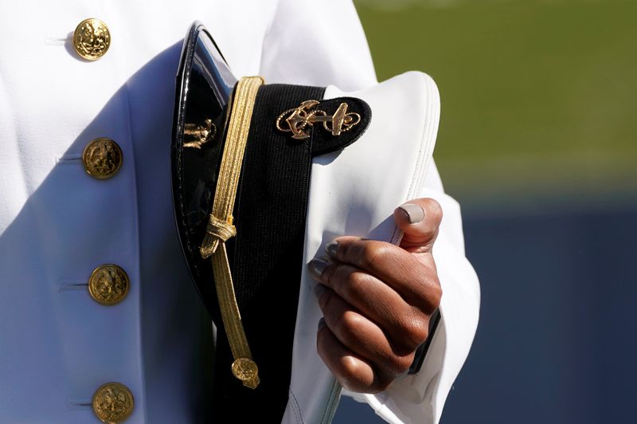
Estimate the true distance between the gold chin cord at (228, 229) and the spot at (120, 99).
1. 5 cm
2. 10 cm
3. 3 cm
4. 7 cm
Answer:
2.
For this image, determine the depth of the gold anchor emblem at (316, 116).
1. 115 cm
2. 74 cm
3. 180 cm
Answer:
2.
Please tell me the depth of the spot at (120, 99) as seen from the camera.
1. 37 cm
2. 74 cm
Answer:
2.
How far from the camera would you say the gold chin cord is?
1. 122 cm
2. 210 cm
3. 71 cm
Answer:
3.
